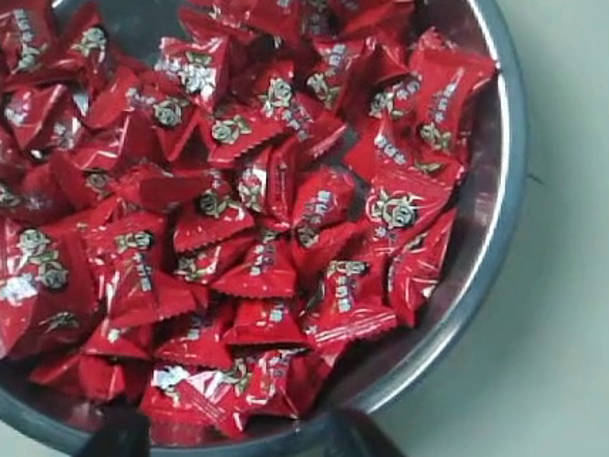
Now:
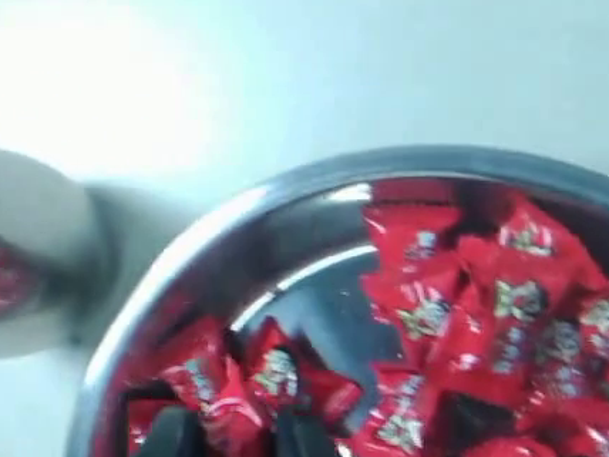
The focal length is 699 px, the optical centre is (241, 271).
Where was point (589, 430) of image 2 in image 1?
[321, 50]
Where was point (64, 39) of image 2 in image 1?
out of view
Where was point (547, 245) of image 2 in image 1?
out of view
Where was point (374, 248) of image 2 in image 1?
out of view
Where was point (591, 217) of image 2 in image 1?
out of view
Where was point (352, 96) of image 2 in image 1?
out of view
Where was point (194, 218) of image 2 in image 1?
out of view
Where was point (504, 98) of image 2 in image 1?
out of view
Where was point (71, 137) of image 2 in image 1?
out of view
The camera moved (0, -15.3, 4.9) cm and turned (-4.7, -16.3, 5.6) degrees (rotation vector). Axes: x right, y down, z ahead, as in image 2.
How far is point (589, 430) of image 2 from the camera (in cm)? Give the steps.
Match in image 1: (321, 50)
Lens distortion: small
With the camera's turn undone = (321, 50) rotated by (4.7, 16.3, -5.6) degrees = (513, -52)
Parallax in y = -52 - 430 = -482 px
Pixels from centre = -52 - 271 = -323 px
Depth = (focal length * move down - pixels from centre * move ahead) / parallax = (699 * (-15.3) - (-323) * 4.9) / (-482) = (-10694.7 - (-1582.7)) / (-482) = -9112 / (-482) = 18.9 cm
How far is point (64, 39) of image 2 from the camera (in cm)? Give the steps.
Match in image 1: out of view, so can't triangulate
Depth by eye ≈ 27.7 cm
